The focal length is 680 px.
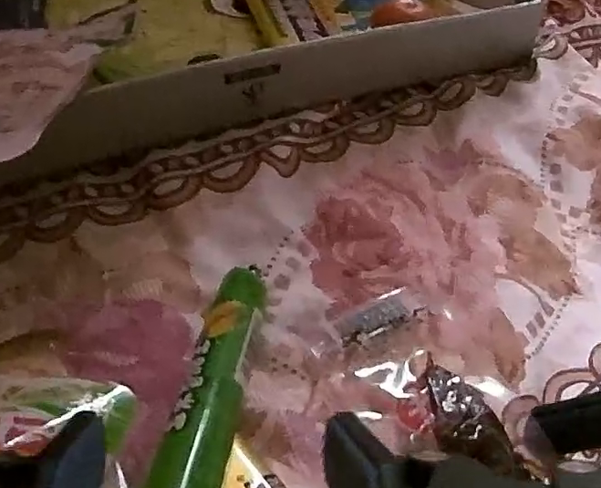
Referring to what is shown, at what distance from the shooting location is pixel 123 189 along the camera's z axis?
10.38 inches

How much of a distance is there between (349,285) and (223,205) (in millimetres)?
57

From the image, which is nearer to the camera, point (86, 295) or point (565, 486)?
point (565, 486)

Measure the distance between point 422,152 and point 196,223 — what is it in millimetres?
106

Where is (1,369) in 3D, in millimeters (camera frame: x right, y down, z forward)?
(-88, 37, 183)

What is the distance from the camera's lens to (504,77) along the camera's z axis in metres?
0.323

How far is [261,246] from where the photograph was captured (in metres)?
0.251

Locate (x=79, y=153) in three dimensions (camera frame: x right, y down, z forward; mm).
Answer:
(-85, -36, 252)

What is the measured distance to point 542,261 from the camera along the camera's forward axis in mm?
260

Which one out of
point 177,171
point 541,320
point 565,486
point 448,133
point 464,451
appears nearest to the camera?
point 565,486

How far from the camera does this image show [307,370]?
0.724ft

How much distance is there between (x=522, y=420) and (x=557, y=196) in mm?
118

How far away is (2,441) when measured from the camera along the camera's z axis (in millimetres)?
154

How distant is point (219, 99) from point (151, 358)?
108mm

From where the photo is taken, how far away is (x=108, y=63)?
0.309 meters

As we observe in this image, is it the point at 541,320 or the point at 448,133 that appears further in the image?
the point at 448,133

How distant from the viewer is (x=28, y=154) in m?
0.241

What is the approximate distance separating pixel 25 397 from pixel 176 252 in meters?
0.088

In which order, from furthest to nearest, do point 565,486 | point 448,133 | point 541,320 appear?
point 448,133
point 541,320
point 565,486

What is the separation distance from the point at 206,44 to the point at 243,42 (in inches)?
0.72

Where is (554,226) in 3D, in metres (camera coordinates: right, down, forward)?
(0.108, -0.008, 0.274)

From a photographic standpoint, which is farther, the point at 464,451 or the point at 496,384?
the point at 496,384

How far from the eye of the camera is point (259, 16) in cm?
33.2
